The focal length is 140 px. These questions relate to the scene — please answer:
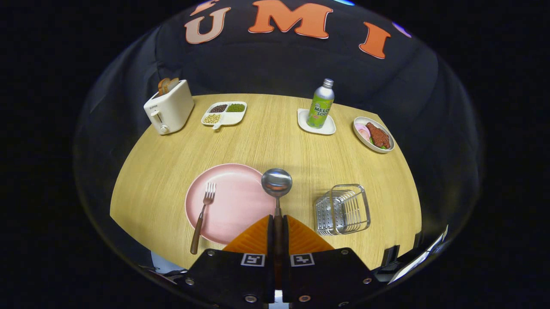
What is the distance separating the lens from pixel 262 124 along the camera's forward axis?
1.469 ft

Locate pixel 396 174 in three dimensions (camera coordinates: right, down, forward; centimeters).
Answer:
(40.7, 5.7, 35.5)

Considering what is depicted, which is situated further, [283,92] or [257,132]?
[283,92]

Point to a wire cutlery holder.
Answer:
[342,209]

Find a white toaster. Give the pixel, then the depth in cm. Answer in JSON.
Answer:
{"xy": [169, 107], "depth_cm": 31.0}

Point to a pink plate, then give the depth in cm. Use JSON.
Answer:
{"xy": [234, 201], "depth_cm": 28.1}

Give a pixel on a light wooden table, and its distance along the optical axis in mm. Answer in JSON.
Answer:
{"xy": [266, 141], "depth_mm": 402}

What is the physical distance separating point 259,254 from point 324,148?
38.3 centimetres

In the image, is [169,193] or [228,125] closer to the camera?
[169,193]

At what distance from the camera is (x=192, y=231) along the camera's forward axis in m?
0.225

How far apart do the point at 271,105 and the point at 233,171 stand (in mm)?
358

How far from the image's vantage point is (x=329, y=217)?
0.241 metres

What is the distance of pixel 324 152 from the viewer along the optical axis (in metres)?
0.394

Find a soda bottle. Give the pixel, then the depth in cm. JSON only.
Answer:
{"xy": [321, 104], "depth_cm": 36.2}

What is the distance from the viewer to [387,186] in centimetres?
32.7

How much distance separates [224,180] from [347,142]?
15.67 inches

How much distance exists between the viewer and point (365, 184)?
33.2 cm

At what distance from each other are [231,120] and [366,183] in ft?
1.533

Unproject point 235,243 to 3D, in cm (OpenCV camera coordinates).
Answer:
(-3.2, 7.1, 8.5)

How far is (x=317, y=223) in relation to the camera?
253 mm

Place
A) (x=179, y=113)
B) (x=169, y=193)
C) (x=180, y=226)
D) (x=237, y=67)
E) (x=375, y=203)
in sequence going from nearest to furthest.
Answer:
(x=180, y=226) < (x=169, y=193) < (x=375, y=203) < (x=179, y=113) < (x=237, y=67)

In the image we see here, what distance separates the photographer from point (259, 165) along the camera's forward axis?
352 mm
